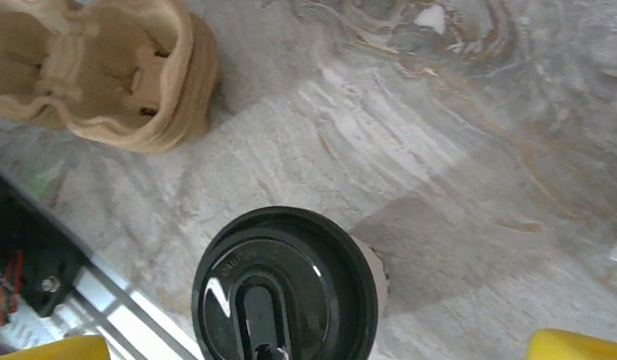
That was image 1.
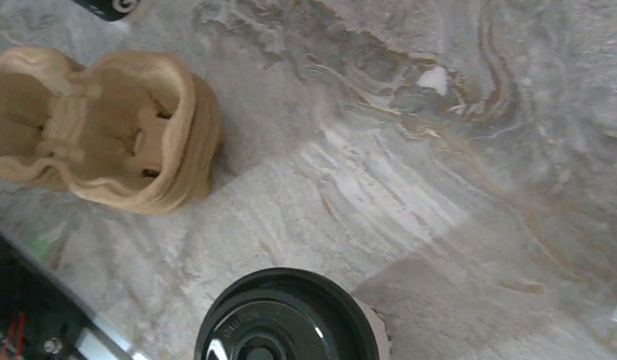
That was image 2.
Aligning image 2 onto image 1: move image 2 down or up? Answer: up
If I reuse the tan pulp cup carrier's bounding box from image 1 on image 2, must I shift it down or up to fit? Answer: down
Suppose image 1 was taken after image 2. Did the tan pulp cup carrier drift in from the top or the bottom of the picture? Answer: the bottom
